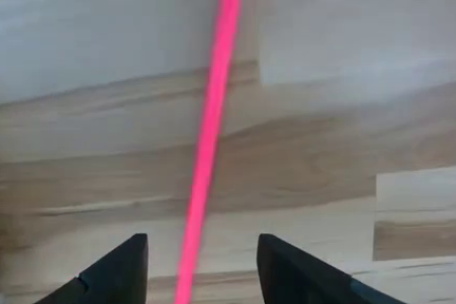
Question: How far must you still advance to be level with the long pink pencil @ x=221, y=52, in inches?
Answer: 2.3 inches

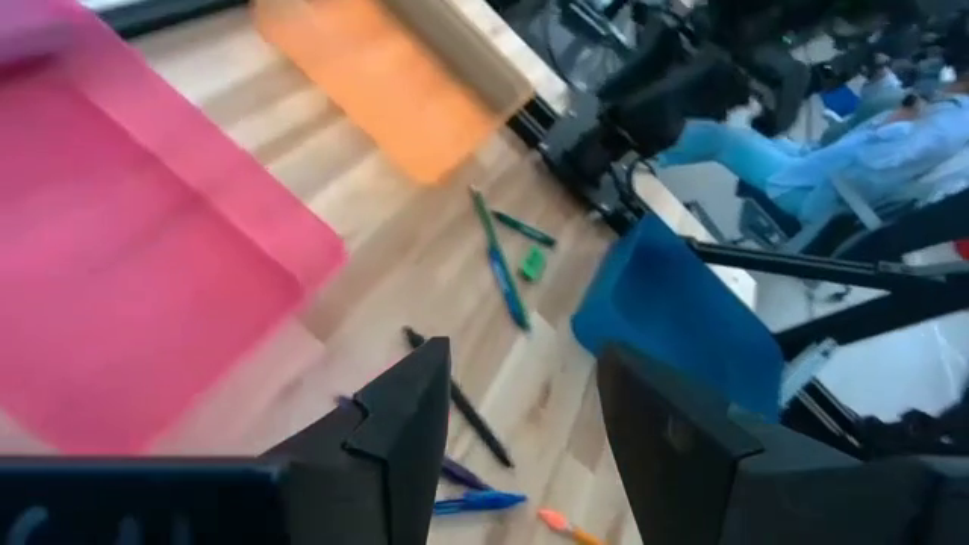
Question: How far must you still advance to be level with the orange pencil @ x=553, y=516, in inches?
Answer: 8.7 inches

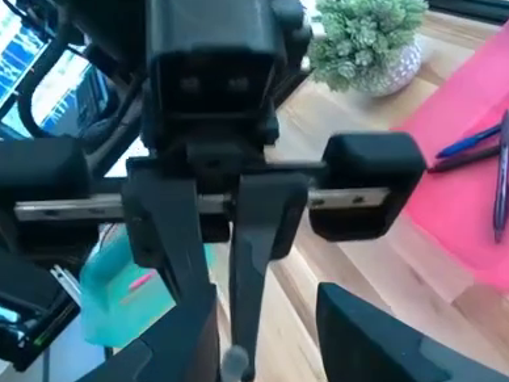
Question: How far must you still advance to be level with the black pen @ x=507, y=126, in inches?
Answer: 13.3 inches

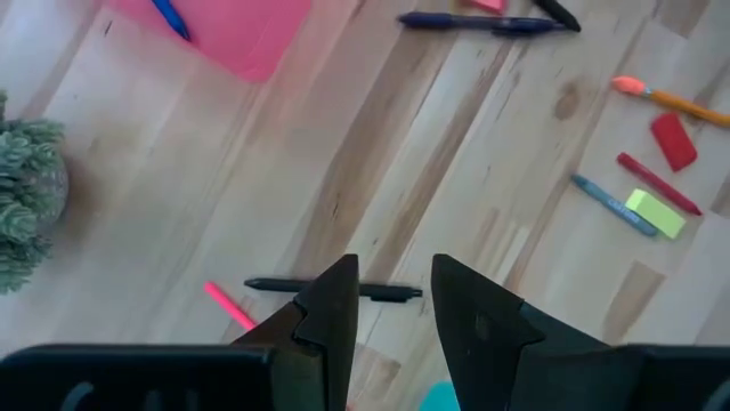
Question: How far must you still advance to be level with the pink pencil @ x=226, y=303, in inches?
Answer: 6.4 inches

